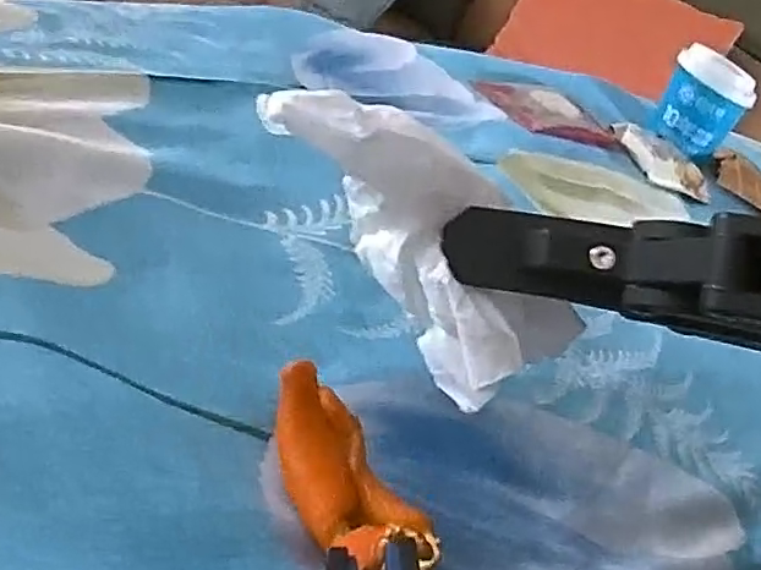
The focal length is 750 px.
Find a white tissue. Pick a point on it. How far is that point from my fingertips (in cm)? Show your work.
Where the fingertips would meet: at (363, 564), depth ≈ 13.1 cm
White tissue: at (406, 182), depth ≈ 16.5 cm
Forward = object depth - fingertip depth = 16.5 - 13.1 = 3.4 cm
Right of the fingertips ≈ 1.0 cm
Down from the fingertips ≈ -7.6 cm
Straight-line distance = √(forward² + right² + down²) = √(3.4² + 1.0² + (-7.6)²) = 8.4 cm
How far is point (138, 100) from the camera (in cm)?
26.4
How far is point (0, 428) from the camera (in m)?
0.148
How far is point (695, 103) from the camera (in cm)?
44.3
